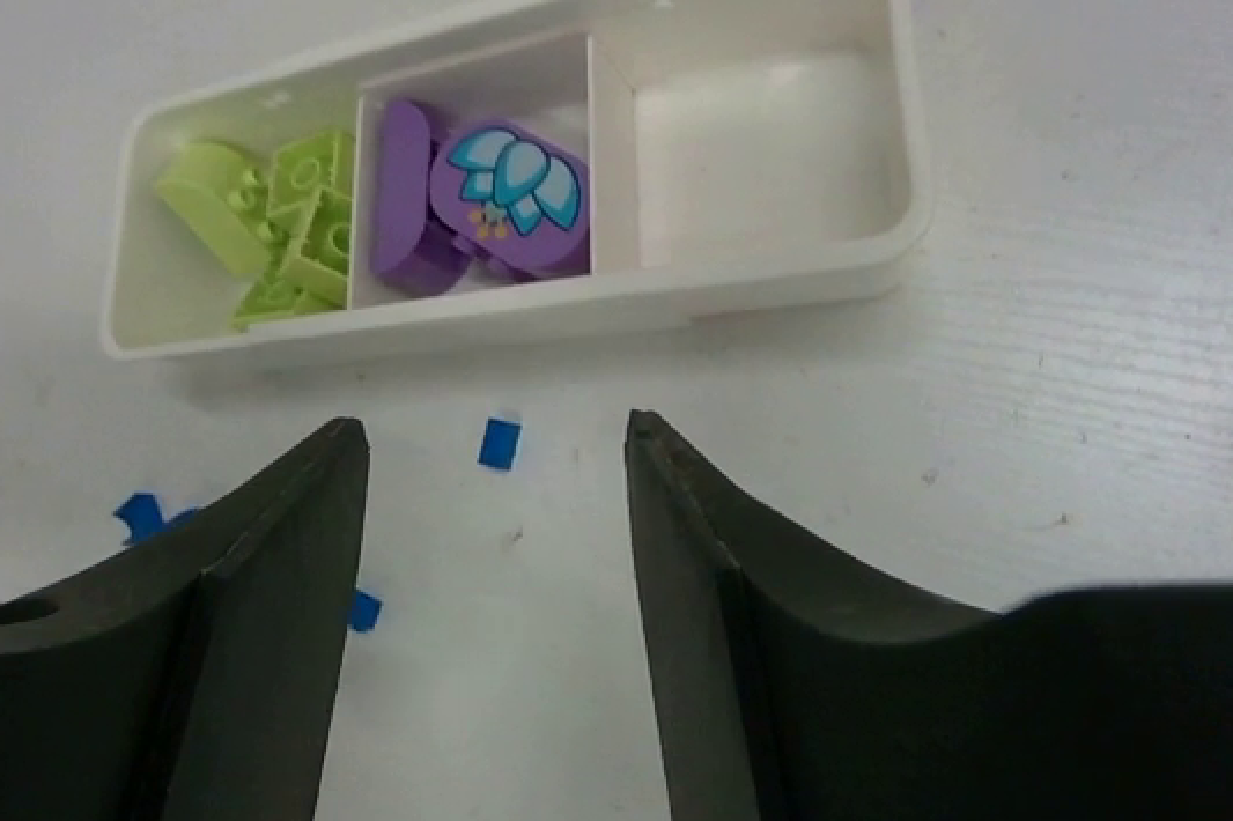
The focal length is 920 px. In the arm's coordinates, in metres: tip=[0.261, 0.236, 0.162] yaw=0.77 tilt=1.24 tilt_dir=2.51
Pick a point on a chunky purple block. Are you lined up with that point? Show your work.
Chunky purple block: pixel (510, 188)
Where the gripper would land if it went straight down: (732, 515)
Error right in the picture ~ -0.050 m
Error up in the picture ~ 0.098 m
Picture right, in the arm's axes = (cos(yaw), sin(yaw)) = (cos(0.77), sin(0.77)) = (0.718, 0.696)
Picture up, in the arm's axes = (-sin(yaw), cos(yaw)) = (-0.696, 0.718)
Move = error right * picture right + error up * picture up = -0.050 * (0.718, 0.696) + 0.098 * (-0.696, 0.718) = (-0.104, 0.036) m
Goal = tip + move = (0.261, 0.236) + (-0.104, 0.036) = (0.157, 0.272) m
Distance to move = sqrt((-0.104)**2 + 0.036**2) = 0.110 m
Lined up (within 0.02 m)? 0.110 >= 0.02, so no
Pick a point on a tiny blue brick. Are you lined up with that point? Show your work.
Tiny blue brick: pixel (500, 442)
Where the gripper would land if it went straight down: (732, 515)
Error right in the picture ~ -0.073 m
Error up in the picture ~ 0.027 m
Picture right, in the arm's axes = (cos(yaw), sin(yaw)) = (cos(0.77), sin(0.77)) = (0.718, 0.696)
Picture up, in the arm's axes = (-sin(yaw), cos(yaw)) = (-0.696, 0.718)
Move = error right * picture right + error up * picture up = -0.073 * (0.718, 0.696) + 0.027 * (-0.696, 0.718) = (-0.071, -0.031) m
Goal = tip + move = (0.261, 0.236) + (-0.071, -0.031) = (0.190, 0.205) m
Distance to move = sqrt((-0.071)**2 + (-0.031)**2) = 0.077 m
Lined up (within 0.02 m)? 0.077 >= 0.02, so no
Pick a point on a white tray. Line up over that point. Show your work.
White tray: pixel (725, 72)
Where the gripper would land if it went straight down: (732, 515)
Error right in the picture ~ 0.013 m
Error up in the picture ~ 0.138 m
Picture right, in the arm's axes = (cos(yaw), sin(yaw)) = (cos(0.77), sin(0.77)) = (0.718, 0.696)
Picture up, in the arm's axes = (-sin(yaw), cos(yaw)) = (-0.696, 0.718)
Move = error right * picture right + error up * picture up = 0.013 * (0.718, 0.696) + 0.138 * (-0.696, 0.718) = (-0.087, 0.108) m
Goal = tip + move = (0.261, 0.236) + (-0.087, 0.108) = (0.174, 0.344) m
Distance to move = sqrt((-0.087)**2 + 0.108**2) = 0.139 m
Lined up before moving (within 0.02 m)? 0.139 >= 0.02, so no
